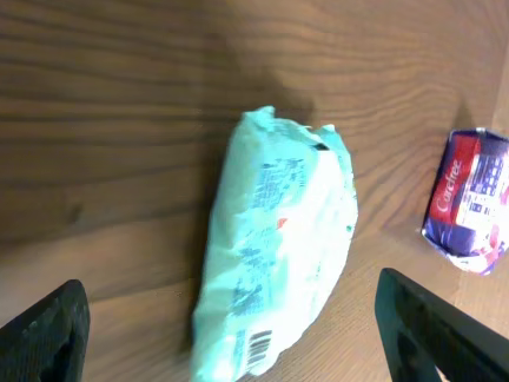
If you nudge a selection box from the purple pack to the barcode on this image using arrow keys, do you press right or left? Left
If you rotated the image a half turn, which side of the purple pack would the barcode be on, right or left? Right
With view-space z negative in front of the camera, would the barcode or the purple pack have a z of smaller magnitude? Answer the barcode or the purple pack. The barcode
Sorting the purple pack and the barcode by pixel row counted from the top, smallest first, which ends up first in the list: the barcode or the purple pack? The purple pack
